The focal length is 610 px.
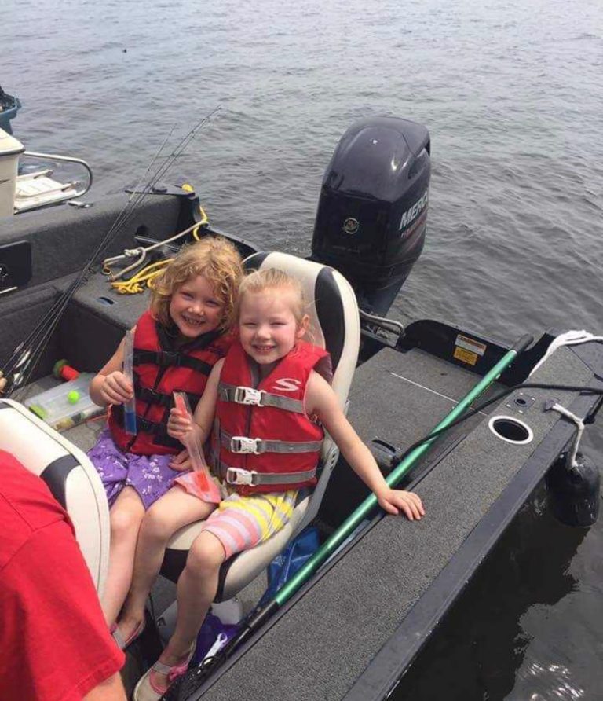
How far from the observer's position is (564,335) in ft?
9.12

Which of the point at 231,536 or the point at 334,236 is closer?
the point at 231,536

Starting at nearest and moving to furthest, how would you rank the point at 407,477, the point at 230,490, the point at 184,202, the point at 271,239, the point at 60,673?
the point at 60,673
the point at 230,490
the point at 407,477
the point at 184,202
the point at 271,239

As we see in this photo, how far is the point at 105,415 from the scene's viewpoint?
9.97 ft

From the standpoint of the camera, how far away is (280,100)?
10906 millimetres

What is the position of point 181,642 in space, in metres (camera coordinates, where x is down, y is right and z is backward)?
(0.83, -0.34, -1.74)

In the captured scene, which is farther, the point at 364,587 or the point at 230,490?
the point at 230,490

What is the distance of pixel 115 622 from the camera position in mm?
1760

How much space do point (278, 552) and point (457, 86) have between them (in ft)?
38.0

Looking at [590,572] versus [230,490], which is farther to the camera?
[590,572]

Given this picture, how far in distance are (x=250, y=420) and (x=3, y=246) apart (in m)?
1.76

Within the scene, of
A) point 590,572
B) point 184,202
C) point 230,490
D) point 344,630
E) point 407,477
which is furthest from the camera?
point 184,202

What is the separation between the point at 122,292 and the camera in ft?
10.4

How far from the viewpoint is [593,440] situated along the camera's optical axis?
3801 mm

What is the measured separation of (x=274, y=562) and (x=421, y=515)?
2.25 ft

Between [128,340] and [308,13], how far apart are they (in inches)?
745

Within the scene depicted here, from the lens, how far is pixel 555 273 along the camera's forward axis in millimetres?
5996

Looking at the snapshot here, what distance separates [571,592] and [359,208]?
212cm

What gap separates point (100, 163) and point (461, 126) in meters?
5.56

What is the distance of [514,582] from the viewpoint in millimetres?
2906

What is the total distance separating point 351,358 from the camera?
209 centimetres

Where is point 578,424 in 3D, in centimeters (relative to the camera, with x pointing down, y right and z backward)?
(27, 102, -224)

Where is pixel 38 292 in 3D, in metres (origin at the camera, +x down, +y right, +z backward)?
(-0.29, -1.34, -3.11)
